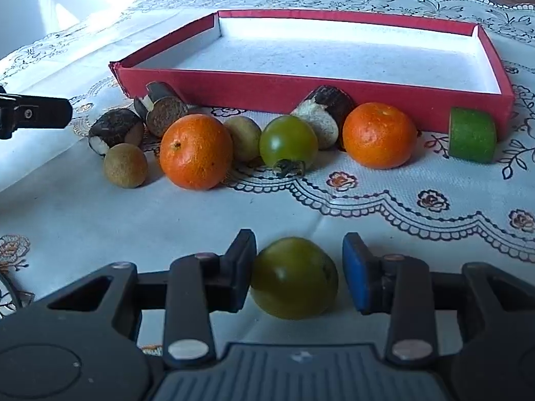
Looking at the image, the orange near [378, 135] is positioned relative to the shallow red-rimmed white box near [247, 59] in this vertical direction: down.
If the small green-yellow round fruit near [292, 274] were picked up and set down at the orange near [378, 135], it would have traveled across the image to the right.
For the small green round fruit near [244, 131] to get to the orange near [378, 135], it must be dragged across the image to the right.
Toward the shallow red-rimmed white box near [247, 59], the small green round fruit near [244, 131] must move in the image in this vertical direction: up.
